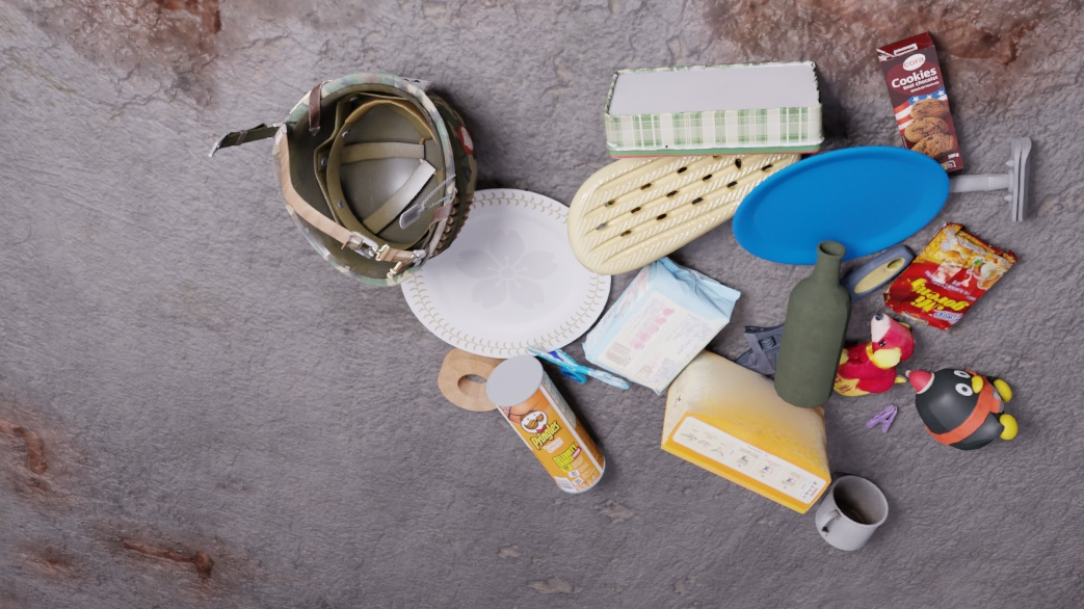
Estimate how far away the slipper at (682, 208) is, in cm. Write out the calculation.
Opposite edges: (580, 263), (799, 154)
Actual size parallel to the image plane ≈ 25.6 cm
Apparent size = √((799 - 580)² + (263 - 154)²) = 245 px
Focal length ≈ 950 px
Depth = focal length × actual size / apparent size = 950 × 25.6 / 245 = 99.3 cm
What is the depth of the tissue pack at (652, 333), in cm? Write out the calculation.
Opposite edges: (703, 274), (619, 374)
Actual size parallel to the image plane ≈ 15.5 cm
Apparent size = √((703 - 619)² + (374 - 274)²) = 131 px
Depth = focal length × actual size / apparent size = 950 × 15.5 / 131 = 112.4 cm
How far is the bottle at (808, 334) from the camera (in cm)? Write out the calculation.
Opposite edges: (833, 240), (797, 407)
Actual size parallel to the image plane ≈ 19.4 cm
Apparent size = √((833 - 797)² + (407 - 240)²) = 171 px
Depth = focal length × actual size / apparent size = 950 × 19.4 / 171 = 107.8 cm
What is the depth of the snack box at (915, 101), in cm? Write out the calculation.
Opposite edges: (911, 36), (948, 173)
Actual size parallel to the image plane ≈ 14.0 cm
Apparent size = √((948 - 911)² + (173 - 36)²) = 142 px
Depth = focal length × actual size / apparent size = 950 × 14.0 / 142 = 93.7 cm
